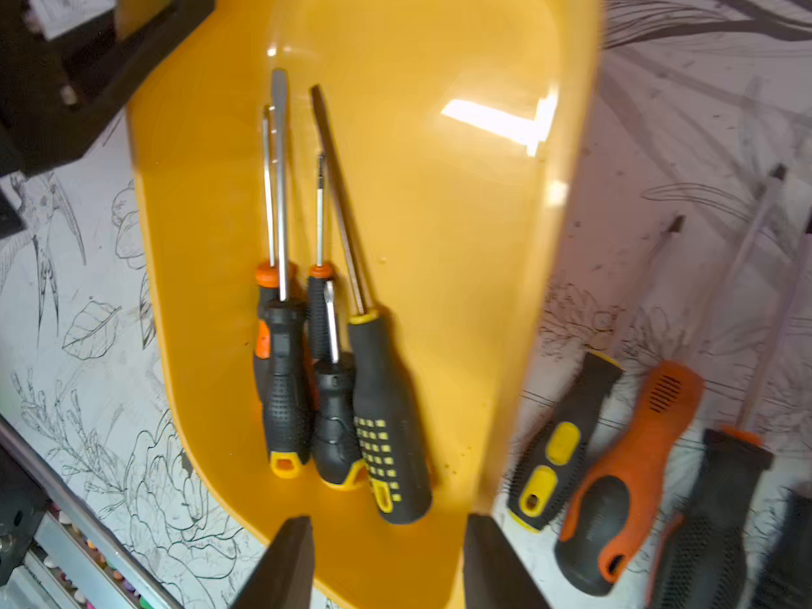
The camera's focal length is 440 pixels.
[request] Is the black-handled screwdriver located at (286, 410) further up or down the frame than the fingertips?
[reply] up
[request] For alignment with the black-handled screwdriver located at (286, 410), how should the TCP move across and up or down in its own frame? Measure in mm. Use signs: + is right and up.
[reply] (-51, -57)
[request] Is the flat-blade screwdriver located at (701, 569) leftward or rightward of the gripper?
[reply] right
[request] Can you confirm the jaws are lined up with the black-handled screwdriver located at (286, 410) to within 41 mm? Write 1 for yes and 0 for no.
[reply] 0
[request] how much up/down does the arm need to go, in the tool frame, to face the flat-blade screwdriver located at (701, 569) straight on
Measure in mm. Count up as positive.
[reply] -83
